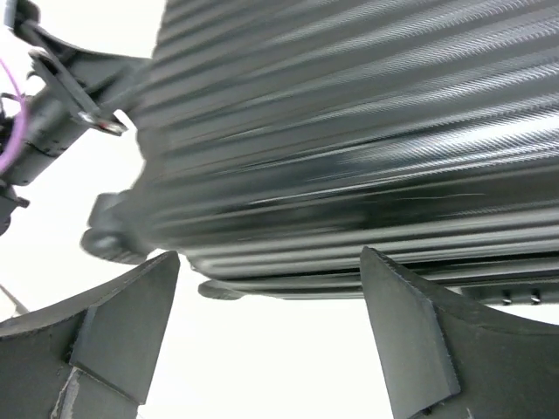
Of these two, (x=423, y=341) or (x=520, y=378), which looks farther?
(x=423, y=341)

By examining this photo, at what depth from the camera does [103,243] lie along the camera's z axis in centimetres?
24.7

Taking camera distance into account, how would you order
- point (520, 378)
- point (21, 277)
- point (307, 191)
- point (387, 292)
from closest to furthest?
point (520, 378) → point (387, 292) → point (307, 191) → point (21, 277)

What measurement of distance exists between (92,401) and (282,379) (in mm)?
290

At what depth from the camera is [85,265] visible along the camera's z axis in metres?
0.532

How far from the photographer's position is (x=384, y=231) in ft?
0.540

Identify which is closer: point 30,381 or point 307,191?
point 30,381

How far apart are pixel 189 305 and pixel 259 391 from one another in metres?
0.137

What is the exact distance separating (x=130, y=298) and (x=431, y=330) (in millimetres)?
84

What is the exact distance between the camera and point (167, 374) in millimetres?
398

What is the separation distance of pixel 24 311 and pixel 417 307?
0.662 meters

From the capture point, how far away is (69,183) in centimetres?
64.2

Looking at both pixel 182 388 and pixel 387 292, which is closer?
pixel 387 292

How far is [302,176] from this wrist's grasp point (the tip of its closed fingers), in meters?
0.048

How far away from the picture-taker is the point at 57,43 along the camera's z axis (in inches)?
12.19

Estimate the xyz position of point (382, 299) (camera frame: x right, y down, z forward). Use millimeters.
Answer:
(36, 31, 121)

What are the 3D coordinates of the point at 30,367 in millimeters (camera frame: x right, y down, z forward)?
(-46, 29, 63)

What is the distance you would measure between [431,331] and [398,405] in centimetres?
4.0

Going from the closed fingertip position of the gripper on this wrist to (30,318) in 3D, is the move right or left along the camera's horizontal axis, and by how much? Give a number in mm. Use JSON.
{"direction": "left", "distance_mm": 53}

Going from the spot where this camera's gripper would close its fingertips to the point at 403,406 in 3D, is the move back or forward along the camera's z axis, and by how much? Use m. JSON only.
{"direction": "back", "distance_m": 0.049}

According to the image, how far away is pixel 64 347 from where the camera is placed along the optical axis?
7.2 centimetres

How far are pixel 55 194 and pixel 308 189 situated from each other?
0.651m

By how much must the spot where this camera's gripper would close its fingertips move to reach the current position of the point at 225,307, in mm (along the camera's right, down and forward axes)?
(-59, 92, 251)

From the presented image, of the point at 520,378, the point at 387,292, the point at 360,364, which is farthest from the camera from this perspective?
the point at 360,364

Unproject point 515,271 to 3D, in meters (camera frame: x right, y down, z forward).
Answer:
(0.104, 0.026, 0.152)

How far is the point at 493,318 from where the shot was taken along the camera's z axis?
74 mm

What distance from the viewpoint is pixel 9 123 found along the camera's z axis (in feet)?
1.090
